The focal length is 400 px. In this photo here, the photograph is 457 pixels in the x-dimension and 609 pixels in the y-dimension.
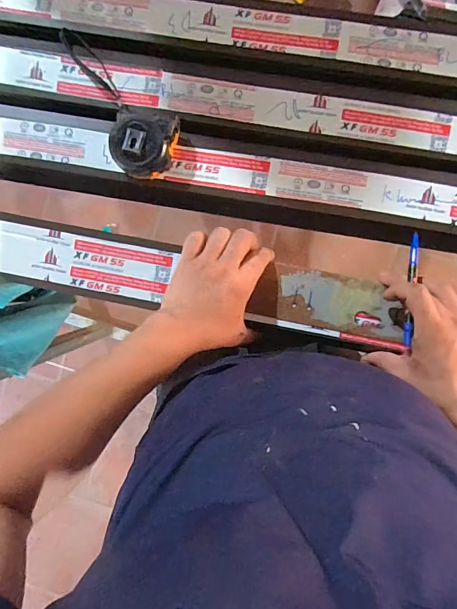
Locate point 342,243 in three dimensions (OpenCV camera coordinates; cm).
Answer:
(36.8, -19.9, 130.8)

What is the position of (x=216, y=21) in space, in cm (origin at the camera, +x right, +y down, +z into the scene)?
(-1.5, -34.3, 48.8)

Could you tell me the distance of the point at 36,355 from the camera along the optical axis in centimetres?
83.5

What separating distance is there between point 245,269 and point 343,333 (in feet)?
0.495

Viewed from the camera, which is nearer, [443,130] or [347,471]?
[347,471]

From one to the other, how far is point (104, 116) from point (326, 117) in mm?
273

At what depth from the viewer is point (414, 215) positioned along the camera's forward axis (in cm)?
48.8

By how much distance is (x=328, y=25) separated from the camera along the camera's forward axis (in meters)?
0.477

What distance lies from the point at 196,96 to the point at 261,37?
0.337 ft

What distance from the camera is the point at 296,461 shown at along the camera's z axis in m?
0.259

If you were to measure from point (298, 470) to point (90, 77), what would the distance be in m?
0.504

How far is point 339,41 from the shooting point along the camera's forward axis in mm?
477

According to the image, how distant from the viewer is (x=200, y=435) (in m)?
0.308

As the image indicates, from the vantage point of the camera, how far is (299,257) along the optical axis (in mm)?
1352

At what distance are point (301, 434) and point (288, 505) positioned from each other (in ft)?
0.172

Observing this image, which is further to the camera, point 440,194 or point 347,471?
point 440,194

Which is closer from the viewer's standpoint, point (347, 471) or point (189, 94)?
point (347, 471)

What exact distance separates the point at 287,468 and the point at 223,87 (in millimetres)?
437

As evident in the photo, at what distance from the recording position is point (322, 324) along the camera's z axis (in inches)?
19.87

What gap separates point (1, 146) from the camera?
51.8cm

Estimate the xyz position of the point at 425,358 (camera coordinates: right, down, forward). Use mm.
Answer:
(210, 58, 430)
